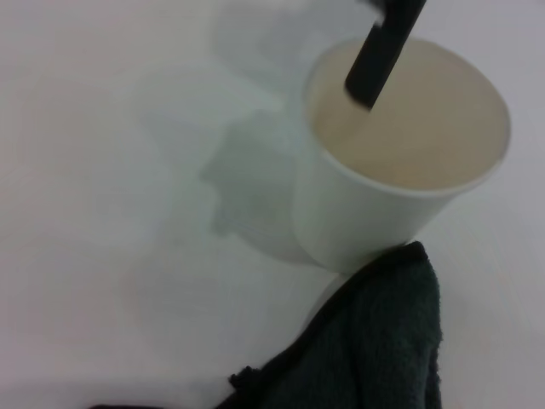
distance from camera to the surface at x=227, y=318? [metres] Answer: 0.213 metres.
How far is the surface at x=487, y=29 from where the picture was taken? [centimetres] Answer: 33.1 centimetres.
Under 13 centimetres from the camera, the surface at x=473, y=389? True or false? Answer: False.
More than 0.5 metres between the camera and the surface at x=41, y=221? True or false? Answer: False.
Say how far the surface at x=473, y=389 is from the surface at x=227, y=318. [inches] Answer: 4.1 inches.
